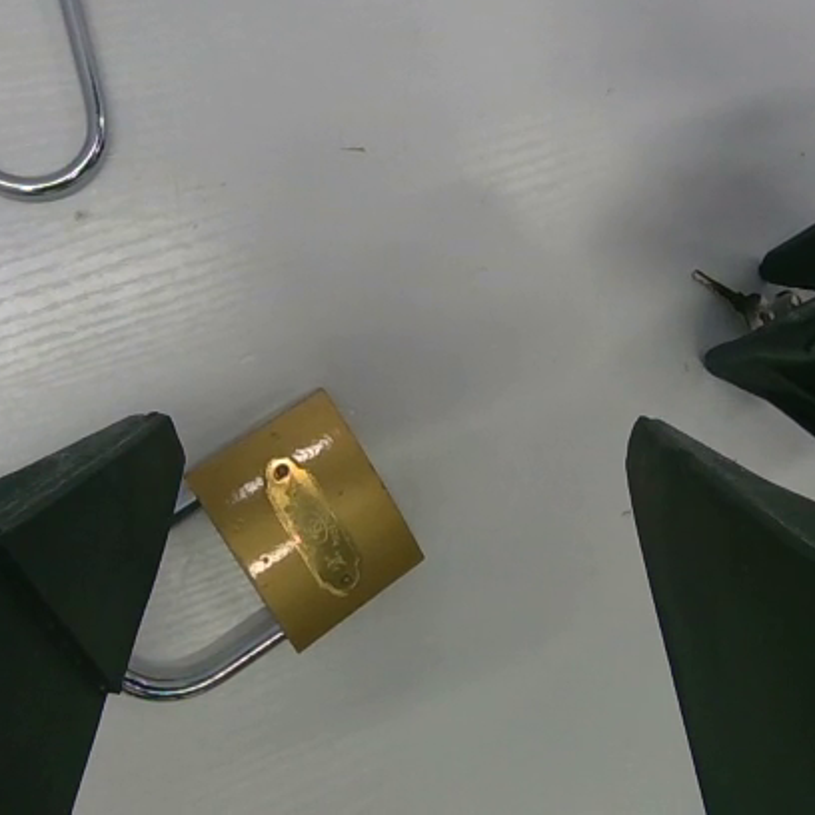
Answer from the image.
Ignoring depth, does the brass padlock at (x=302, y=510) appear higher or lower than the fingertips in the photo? Lower.
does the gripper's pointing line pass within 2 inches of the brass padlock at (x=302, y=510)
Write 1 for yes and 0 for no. 0
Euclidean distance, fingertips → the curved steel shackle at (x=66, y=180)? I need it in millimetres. 144 millimetres.
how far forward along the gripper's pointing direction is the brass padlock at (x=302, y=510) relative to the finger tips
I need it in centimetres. 2.9 centimetres.
